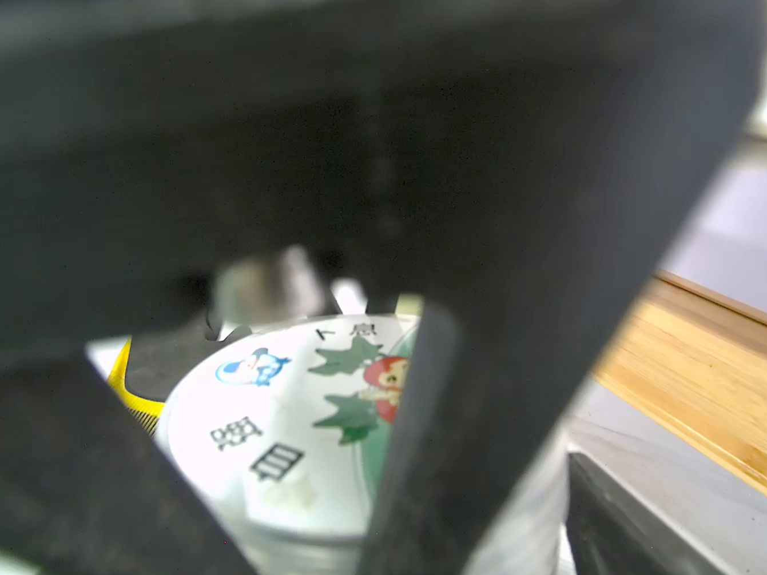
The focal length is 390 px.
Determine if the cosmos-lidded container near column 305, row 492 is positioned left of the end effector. yes
